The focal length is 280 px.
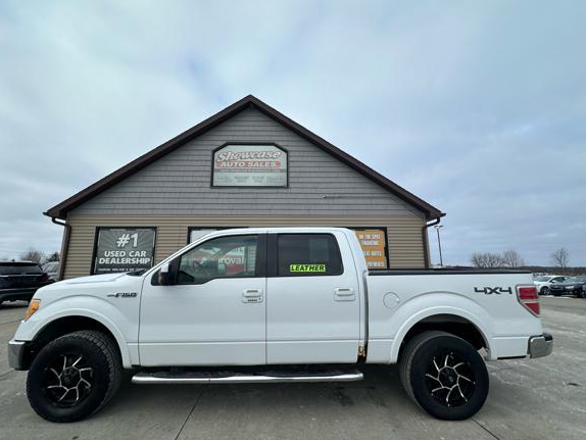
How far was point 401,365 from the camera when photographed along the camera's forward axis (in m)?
3.13

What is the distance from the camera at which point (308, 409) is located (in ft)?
10.1

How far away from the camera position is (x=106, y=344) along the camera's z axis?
295 centimetres

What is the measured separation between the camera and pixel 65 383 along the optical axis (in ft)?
9.34

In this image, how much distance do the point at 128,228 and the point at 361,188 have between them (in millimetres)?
7573

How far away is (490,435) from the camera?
2696 mm

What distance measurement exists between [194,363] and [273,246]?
1506 millimetres

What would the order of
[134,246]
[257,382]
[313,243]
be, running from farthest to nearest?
[134,246], [313,243], [257,382]

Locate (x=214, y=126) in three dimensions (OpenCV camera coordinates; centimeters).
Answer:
(-270, -323, 974)

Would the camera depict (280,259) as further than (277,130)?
No

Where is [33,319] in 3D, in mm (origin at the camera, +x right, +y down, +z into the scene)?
(-2824, 1073, 2969)

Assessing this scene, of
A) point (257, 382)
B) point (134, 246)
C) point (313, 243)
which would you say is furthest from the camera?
point (134, 246)

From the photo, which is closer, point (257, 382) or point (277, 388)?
point (257, 382)

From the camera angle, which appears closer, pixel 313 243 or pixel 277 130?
pixel 313 243

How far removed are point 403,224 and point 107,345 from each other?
330 inches

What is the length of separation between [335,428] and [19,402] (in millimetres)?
3687

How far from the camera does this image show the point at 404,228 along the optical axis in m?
9.15

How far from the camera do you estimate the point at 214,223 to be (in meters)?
8.88

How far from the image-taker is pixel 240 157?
9549 mm

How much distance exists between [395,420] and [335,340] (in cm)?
98

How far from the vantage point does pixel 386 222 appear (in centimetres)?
917

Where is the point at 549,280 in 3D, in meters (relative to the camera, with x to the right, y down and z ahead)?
(19.46, 4.58, 22.19)

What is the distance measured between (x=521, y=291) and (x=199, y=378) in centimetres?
359
